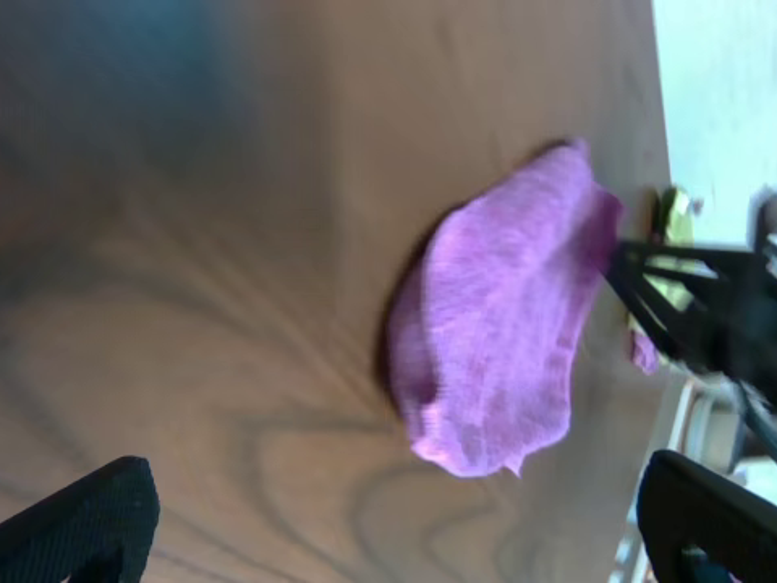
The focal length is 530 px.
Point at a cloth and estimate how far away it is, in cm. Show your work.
Position in the image: (497, 293)
Edges: (453, 473), (533, 160)
Span in pixels = sqrt((533 - 453)**2 + (473 - 160)**2) = 323 px
Actual span ~ 21.7 cm
Distance = focal length * actual span / span in pixels = 530 * 21.7 / 323 = 35.6 cm
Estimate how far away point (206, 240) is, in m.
0.188
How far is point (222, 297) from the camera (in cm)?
19.7
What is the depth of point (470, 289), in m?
0.317
